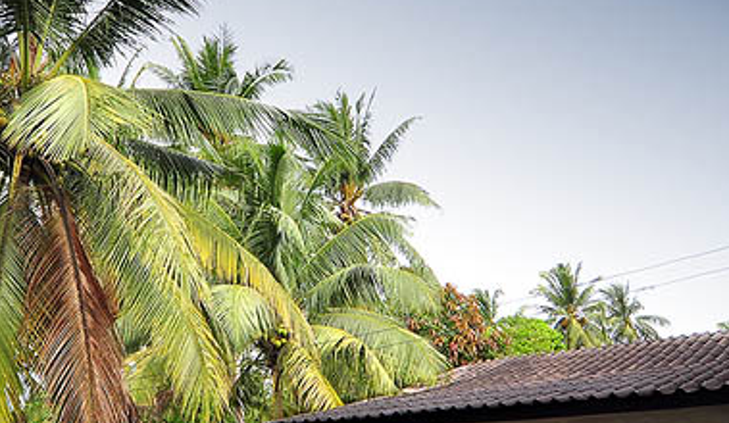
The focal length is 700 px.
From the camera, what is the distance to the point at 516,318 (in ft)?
94.6

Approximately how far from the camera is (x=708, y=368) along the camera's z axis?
29.5 ft

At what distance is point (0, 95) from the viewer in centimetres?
731

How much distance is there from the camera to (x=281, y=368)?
13.7m

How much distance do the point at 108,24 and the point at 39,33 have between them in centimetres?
79

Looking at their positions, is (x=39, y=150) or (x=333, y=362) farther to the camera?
(x=333, y=362)

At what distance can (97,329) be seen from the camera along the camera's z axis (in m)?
6.45

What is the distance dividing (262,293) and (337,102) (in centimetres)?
1392

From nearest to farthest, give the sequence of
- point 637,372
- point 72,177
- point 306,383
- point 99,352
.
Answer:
point 99,352 → point 72,177 → point 637,372 → point 306,383

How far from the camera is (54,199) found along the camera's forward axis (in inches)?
289

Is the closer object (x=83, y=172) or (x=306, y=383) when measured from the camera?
(x=83, y=172)

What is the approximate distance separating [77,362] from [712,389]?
6.27 m

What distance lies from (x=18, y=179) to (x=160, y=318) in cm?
233

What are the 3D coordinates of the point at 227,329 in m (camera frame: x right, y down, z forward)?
(-2.36, 2.02, 11.54)

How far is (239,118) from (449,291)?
12673mm

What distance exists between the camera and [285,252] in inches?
579

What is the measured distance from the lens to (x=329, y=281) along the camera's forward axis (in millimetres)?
14431

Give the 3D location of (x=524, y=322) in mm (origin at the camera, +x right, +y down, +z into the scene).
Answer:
(5984, 4375, 28345)

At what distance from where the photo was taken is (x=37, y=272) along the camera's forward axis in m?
6.72

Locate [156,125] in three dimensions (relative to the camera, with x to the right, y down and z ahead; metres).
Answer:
(-2.52, -1.03, 8.14)

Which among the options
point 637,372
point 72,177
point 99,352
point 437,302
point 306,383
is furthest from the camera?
point 437,302

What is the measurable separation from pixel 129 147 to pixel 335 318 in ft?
23.4

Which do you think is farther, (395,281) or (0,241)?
(395,281)
